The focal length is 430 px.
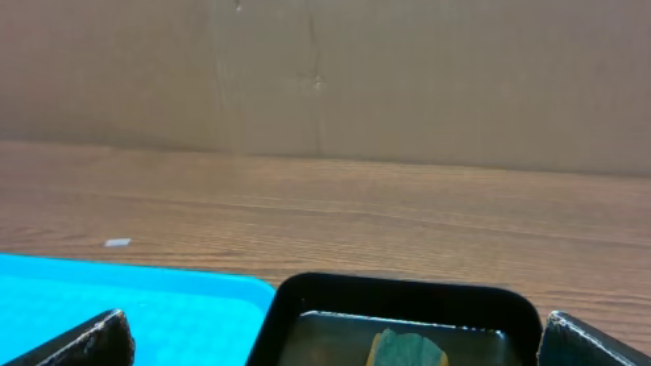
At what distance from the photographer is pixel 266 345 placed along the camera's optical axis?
29.4 centimetres

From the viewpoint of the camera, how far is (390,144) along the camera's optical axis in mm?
637

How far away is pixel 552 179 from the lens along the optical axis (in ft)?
1.87

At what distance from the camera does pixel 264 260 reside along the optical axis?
43.4 cm

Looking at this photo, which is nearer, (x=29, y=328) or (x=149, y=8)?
(x=29, y=328)

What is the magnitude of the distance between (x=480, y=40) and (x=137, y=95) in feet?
1.75

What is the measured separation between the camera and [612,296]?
363 millimetres

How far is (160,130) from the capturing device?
2.388ft

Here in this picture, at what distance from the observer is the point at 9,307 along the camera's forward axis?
1.245 ft

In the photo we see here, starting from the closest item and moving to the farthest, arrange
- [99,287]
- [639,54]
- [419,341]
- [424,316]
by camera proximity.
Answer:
[419,341], [424,316], [99,287], [639,54]

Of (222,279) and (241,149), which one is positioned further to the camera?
(241,149)

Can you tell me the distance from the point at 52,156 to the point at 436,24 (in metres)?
0.65

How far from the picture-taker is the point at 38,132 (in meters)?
0.83

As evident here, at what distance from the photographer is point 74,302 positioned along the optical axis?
383 millimetres

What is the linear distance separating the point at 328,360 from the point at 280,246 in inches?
6.37

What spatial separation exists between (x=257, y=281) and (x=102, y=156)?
47.9 centimetres

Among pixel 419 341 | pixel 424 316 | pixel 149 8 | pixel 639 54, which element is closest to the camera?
pixel 419 341

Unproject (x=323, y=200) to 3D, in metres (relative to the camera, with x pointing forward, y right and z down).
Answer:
(0.542, -0.002, 0.022)

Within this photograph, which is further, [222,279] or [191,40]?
[191,40]

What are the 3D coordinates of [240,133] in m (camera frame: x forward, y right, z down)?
(0.687, -0.135, -0.079)

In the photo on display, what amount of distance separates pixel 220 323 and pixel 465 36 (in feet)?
1.46

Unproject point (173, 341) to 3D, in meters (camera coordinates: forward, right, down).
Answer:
(0.337, -0.119, 0.124)

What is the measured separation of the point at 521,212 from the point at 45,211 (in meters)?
0.59
